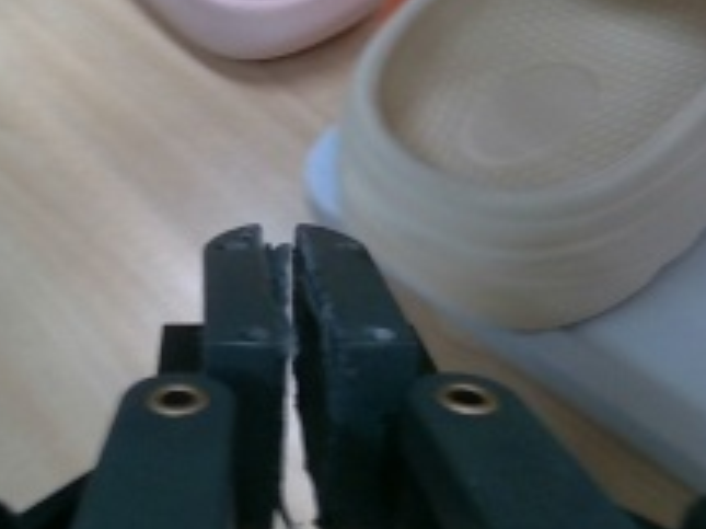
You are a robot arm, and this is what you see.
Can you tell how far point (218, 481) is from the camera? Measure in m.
0.059

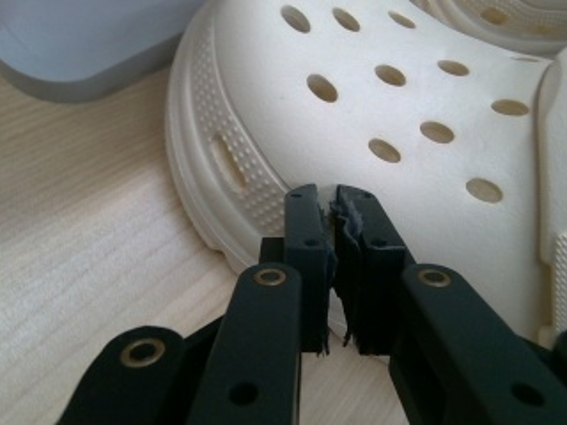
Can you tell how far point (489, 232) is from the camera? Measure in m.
0.102

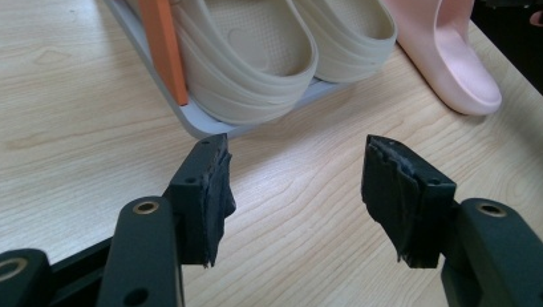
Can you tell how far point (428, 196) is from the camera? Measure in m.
0.072

